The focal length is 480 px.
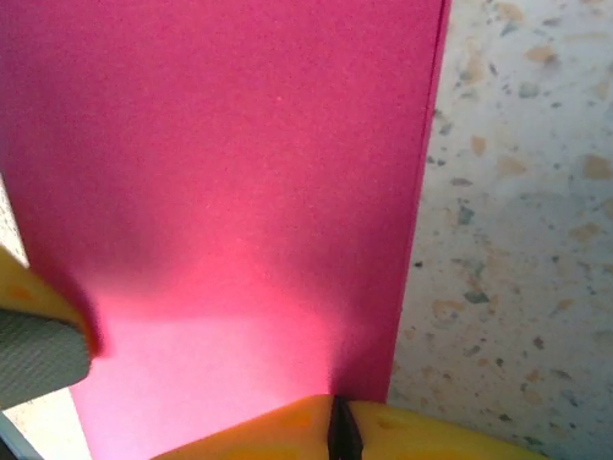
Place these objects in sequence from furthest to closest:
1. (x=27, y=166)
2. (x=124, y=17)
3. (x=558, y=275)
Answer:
(x=27, y=166) → (x=124, y=17) → (x=558, y=275)

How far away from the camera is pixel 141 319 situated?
10.7 cm

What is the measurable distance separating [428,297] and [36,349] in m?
0.080

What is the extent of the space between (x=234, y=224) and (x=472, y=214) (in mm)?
41

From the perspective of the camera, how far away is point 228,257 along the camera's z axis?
3.42 inches

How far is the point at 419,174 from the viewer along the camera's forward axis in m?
0.064

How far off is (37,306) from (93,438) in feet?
0.200

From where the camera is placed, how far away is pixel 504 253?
5.9 cm

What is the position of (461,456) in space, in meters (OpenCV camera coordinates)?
(0.022, 0.032, 0.065)

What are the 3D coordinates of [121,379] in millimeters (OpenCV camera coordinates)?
(-45, 37, 120)

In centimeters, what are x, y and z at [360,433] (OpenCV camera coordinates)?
(0.8, 3.1, 7.1)

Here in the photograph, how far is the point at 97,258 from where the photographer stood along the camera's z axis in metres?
0.103

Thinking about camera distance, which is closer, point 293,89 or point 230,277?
point 293,89

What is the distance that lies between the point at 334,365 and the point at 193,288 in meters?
0.031

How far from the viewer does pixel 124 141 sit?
0.283 ft

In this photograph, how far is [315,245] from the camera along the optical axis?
0.250 feet

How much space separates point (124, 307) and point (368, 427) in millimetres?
62

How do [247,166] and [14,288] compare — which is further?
[14,288]

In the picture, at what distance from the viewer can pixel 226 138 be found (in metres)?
0.077

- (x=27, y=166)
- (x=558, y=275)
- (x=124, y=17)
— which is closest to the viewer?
(x=558, y=275)

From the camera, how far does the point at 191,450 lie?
0.068 metres

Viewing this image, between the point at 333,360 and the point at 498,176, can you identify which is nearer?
the point at 498,176

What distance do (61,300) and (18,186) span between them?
2.5cm
